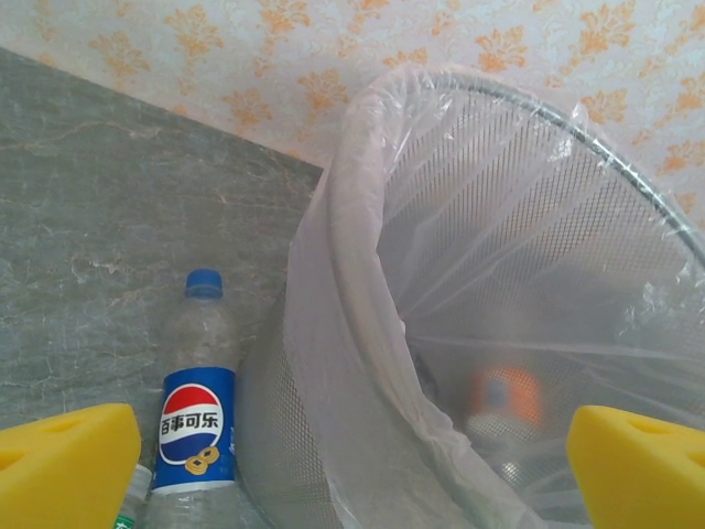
Between the Pepsi bottle near x=196, y=408 and pixel x=165, y=260, the one more in the foreground is the Pepsi bottle near x=196, y=408.
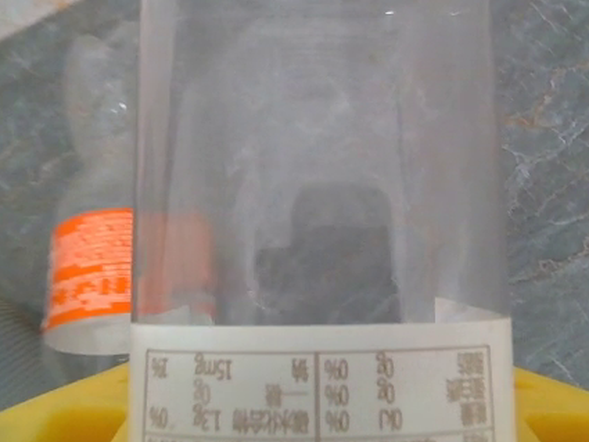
Between the orange-labelled bottle near x=96, y=265 and the white label near x=322, y=416, the one more in the foreground is the white label.
